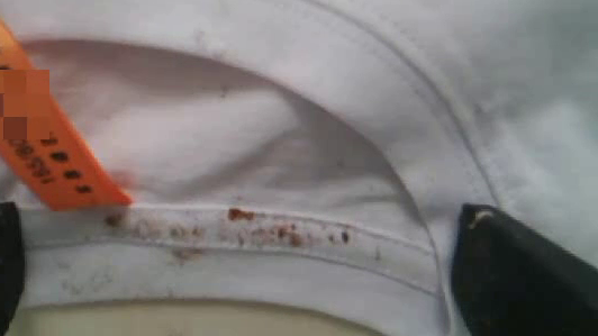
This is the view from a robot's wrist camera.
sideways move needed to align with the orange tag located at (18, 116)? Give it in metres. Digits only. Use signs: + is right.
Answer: -0.042
